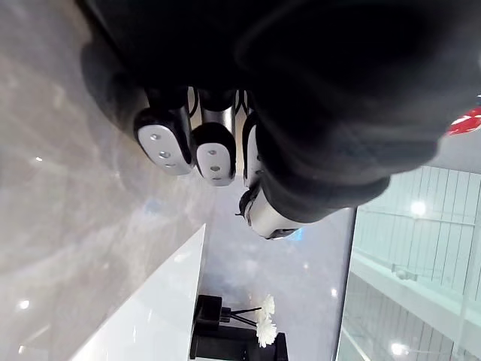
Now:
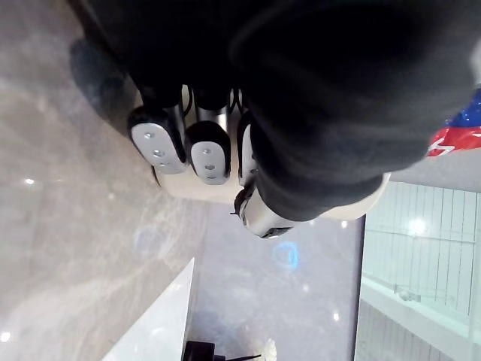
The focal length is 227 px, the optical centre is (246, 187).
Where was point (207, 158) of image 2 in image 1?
moved
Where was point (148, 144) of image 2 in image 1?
moved
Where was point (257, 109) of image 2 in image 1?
on the gripper
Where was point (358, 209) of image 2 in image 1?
hidden
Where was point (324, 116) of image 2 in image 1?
on the gripper
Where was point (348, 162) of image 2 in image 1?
on the gripper
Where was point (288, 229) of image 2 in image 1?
on the gripper
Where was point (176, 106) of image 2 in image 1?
on the gripper
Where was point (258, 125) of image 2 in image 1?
on the gripper
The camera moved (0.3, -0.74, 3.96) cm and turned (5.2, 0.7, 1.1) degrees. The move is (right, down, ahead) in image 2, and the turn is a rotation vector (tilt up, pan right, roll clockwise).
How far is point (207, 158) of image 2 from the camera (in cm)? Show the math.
In image 1: it moved, so can't triangulate
Depth ≈ 10.3 cm
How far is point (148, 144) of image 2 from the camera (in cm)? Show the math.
In image 1: it moved, so can't triangulate
Depth ≈ 9.9 cm
